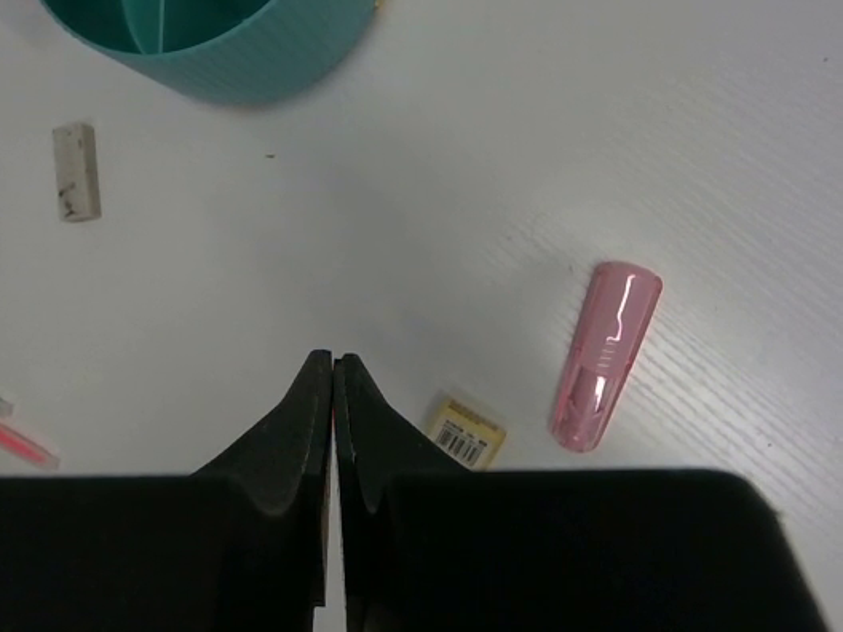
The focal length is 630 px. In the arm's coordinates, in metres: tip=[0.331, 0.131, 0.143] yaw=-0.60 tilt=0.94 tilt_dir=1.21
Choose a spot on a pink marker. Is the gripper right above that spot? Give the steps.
Pink marker: at (621, 300)
Going straight down, the gripper lands at: (438, 335)
Error right in the image ≈ 0.080 m
Error up in the image ≈ 0.016 m
Image right, in the arm's axes = (cos(yaw), sin(yaw)) = (cos(-0.60), sin(-0.60)) = (0.825, -0.565)
Image up, in the arm's axes = (-sin(yaw), cos(yaw)) = (0.565, 0.825)
Move = error right × image right + error up × image up = 0.080 × (0.825, -0.565) + 0.016 × (0.565, 0.825) = (0.075, -0.032) m
New position = tip + move = (0.331, 0.131) + (0.075, -0.032) = (0.406, 0.099) m
Length of the move = √(0.075² + (-0.032)²) = 0.082 m
Lined up (within 0.02 m)? 0.082 ≥ 0.02, so no
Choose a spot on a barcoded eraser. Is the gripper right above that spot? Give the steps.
Barcoded eraser: at (74, 139)
Going straight down, the gripper lands at: (438, 335)
Error right in the image ≈ -0.203 m
Error up in the image ≈ 0.109 m
Image right, in the arm's axes = (cos(yaw), sin(yaw)) = (cos(-0.60), sin(-0.60)) = (0.825, -0.565)
Image up, in the arm's axes = (-sin(yaw), cos(yaw)) = (0.565, 0.825)
Move = error right × image right + error up × image up = -0.203 × (0.825, -0.565) + 0.109 × (0.565, 0.825) = (-0.106, 0.205) m
New position = tip + move = (0.331, 0.131) + (-0.106, 0.205) = (0.225, 0.336) m
Length of the move = √((-0.106)² + 0.205²) = 0.231 m
Lined up (within 0.02 m)? 0.231 ≥ 0.02, so no
